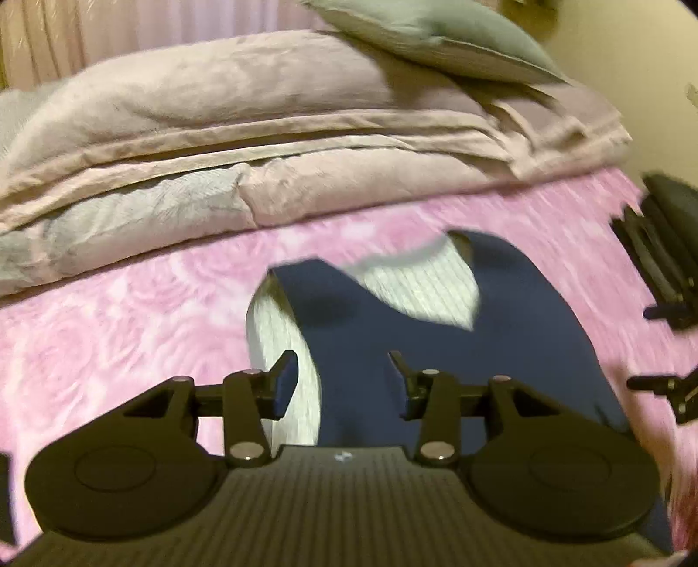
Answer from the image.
Query: How far off is the point at (x=235, y=427) from whoever took this picture? [centimeters] Round it. Just the number.
Result: 7
Query: what is distance of the point at (x=545, y=161) to the camera
[centimeters] Round it. Just the number.
Result: 43
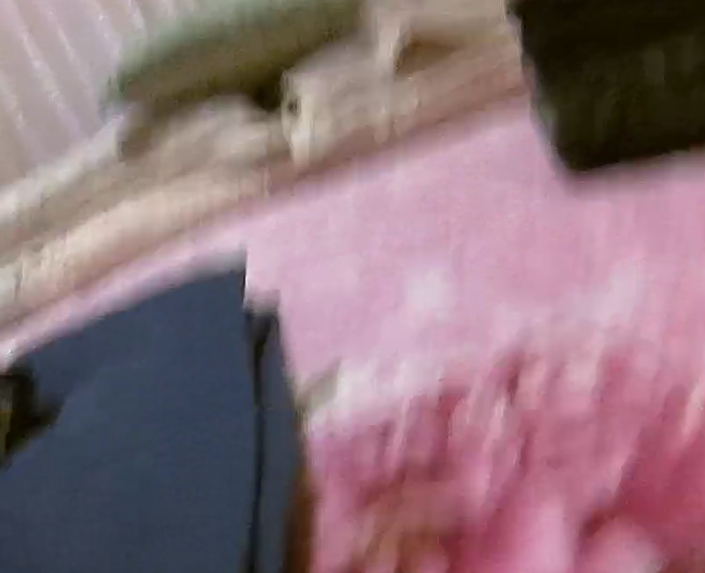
Query: How far off is the point at (x=61, y=282) from whoever took this picture? [centimeters] Round it. Just the number.
Result: 86
Query: what is distance of the point at (x=44, y=59) to the camera
[centimeters] Round it. Just the number.
Result: 175
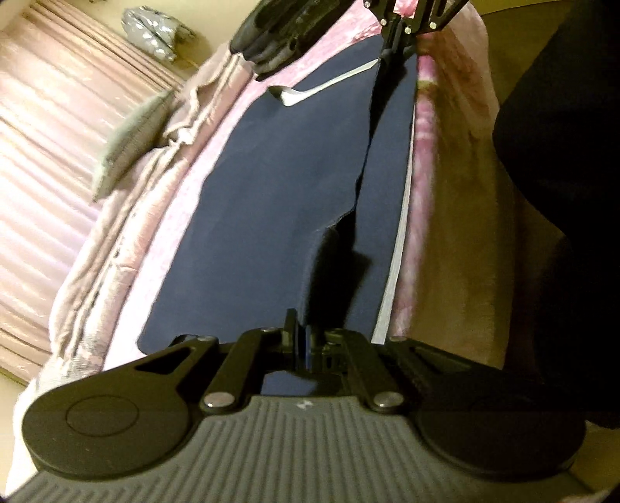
Query: How far off is the point at (x=445, y=327) from whoever took this picture? [centimeters] Round it. Just the number.
Result: 17
Query: what is distance of the point at (x=119, y=145) to the camera
[centimeters] Round it. Just the number.
Result: 74
